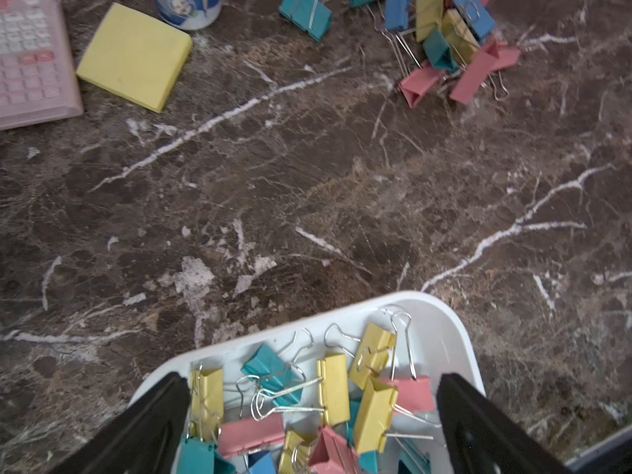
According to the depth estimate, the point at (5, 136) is 22.6 centimetres from the camera.
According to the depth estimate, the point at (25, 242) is 22.0 centimetres from the camera.
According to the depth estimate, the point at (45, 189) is 22.7 centimetres from the camera.
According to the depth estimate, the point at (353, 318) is 25.2 centimetres from the camera.
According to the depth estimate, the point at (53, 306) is 21.7 centimetres from the camera.
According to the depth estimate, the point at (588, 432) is 27.8 centimetres from the camera.
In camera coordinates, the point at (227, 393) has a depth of 22.5 centimetres.
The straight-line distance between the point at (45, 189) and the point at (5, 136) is 5.6 centimetres.
